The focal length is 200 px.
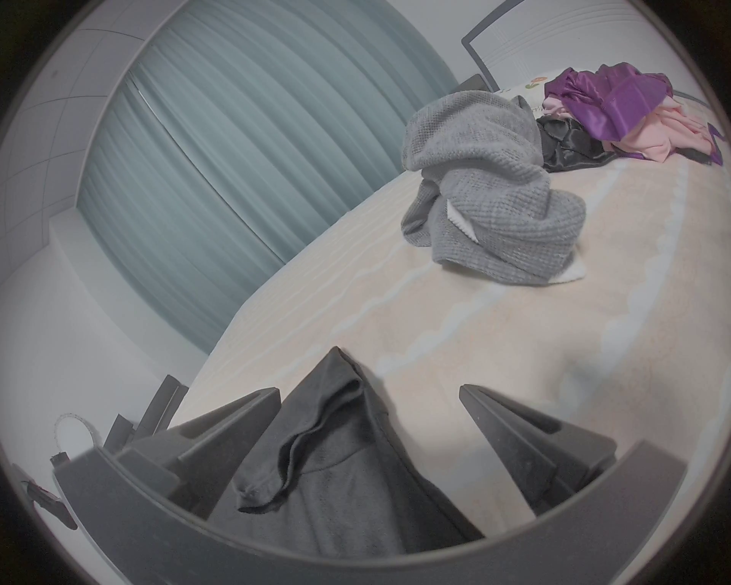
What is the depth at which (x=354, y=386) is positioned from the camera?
0.379 feet

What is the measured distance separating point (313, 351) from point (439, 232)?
6.67 inches

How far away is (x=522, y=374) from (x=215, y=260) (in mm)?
1808

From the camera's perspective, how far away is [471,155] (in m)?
0.10

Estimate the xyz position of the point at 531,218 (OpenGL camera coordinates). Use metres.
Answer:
(0.084, 0.038, -0.078)

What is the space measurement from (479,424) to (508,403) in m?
0.01

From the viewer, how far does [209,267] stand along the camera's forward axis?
1.35 meters

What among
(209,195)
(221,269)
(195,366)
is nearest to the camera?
(209,195)

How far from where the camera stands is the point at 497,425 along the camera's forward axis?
0.182ft

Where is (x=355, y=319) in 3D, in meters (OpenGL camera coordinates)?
(-0.009, -0.027, -0.196)

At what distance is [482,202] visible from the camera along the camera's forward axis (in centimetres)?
9.8

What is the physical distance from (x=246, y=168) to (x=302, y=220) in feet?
1.71

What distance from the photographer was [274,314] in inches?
16.74

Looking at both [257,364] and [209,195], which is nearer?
[257,364]

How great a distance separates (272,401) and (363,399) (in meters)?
0.05

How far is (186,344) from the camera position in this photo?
168.7 cm

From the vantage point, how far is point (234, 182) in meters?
1.06

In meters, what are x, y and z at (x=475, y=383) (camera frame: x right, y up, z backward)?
(0.055, -0.045, -0.086)

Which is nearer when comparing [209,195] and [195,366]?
[209,195]

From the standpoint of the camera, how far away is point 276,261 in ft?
4.53

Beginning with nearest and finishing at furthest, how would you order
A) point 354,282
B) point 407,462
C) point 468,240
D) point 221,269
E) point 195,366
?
point 407,462 → point 468,240 → point 354,282 → point 221,269 → point 195,366

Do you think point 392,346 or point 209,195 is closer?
point 392,346

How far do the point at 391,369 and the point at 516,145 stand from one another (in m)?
0.18
